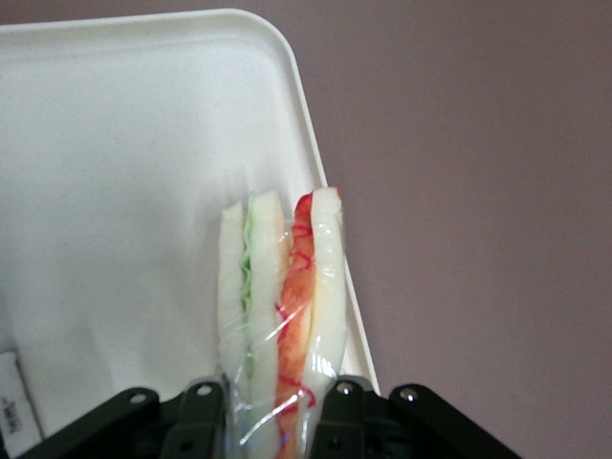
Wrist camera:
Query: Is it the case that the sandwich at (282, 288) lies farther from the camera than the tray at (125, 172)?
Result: no
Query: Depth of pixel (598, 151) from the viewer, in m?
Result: Looks like 0.288 m.
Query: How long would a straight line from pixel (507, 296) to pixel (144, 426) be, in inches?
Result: Best guess: 9.5 in.
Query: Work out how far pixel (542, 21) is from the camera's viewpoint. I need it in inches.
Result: Looks like 11.2 in.
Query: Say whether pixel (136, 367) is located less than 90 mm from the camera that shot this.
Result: no
